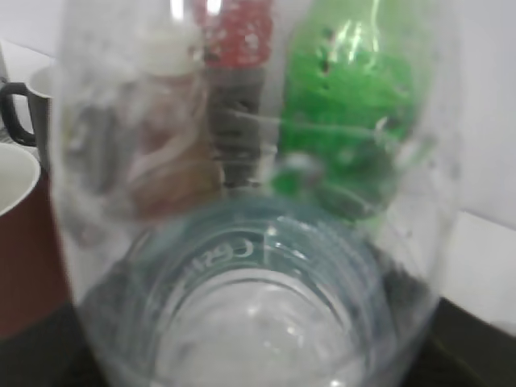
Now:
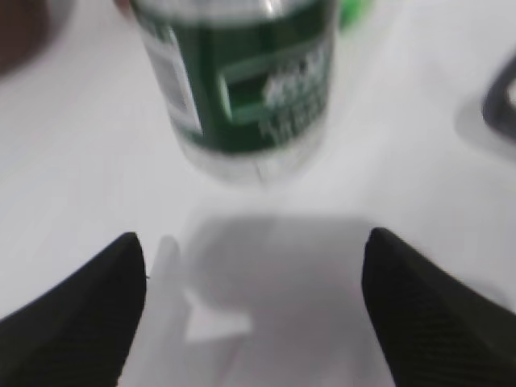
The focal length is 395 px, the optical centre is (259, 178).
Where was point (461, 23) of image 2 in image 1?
[430, 219]
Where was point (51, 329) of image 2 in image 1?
on the gripper
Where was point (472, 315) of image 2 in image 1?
on the gripper
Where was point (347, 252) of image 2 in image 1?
out of view
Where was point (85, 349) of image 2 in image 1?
on the gripper
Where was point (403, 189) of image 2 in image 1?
out of view
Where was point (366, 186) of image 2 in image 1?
out of view
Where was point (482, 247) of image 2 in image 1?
out of view
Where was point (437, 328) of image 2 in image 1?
on the gripper
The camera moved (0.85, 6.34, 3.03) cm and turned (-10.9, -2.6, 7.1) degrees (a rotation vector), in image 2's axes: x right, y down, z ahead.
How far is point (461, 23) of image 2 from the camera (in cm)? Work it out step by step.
In image 1: (430, 219)
Lens distortion: small
Without the rotation = (430, 219) rotated by (10.9, 2.6, -7.1) degrees = (452, 121)
Shift in y = 121 - 23 = 98 px
Pixels from centre = 121 - 178 = -57 px
Depth = (focal length · move down - pixels from centre · move ahead) / shift = (395 · 6.34 - (-57) · 3.03) / 98 = (2504.3 - (-172.71)) / 98 = 2677.01 / 98 = 27.3 cm
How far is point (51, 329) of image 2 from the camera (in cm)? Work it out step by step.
In image 1: it moves with the camera, so can't triangulate
Depth by eye ≈ 7.1 cm
